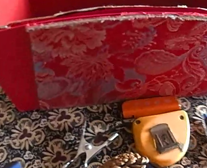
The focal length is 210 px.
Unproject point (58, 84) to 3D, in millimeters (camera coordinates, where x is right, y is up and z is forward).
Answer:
(-44, 0, 199)

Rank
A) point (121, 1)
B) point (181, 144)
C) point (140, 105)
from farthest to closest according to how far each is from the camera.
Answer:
point (121, 1)
point (140, 105)
point (181, 144)

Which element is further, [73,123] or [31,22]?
[73,123]

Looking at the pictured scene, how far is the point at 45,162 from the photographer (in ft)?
0.671

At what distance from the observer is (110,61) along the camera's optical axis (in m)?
0.182

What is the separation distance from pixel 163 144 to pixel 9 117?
7.09 inches

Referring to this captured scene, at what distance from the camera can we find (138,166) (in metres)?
0.161

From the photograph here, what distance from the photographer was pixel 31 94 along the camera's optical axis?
21.1 cm

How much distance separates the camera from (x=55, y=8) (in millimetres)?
307

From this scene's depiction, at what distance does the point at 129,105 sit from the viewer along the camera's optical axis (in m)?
0.232

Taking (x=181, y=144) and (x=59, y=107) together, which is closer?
(x=181, y=144)

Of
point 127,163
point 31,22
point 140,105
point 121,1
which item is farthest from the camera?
point 121,1

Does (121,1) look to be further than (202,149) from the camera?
Yes

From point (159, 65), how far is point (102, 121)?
8.9 cm

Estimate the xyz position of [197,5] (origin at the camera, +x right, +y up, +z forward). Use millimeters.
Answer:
(152, 131, 299)

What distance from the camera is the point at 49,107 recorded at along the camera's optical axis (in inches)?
9.14

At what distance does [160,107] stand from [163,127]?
0.028m

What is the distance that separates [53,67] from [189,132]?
15.1 cm

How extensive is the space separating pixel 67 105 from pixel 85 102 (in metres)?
0.021

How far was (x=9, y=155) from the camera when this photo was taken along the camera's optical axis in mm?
208

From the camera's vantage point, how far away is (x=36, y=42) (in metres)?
0.152

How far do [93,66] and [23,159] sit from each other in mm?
125

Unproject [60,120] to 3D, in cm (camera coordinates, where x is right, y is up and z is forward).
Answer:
(-4.8, -4.1, 23.3)
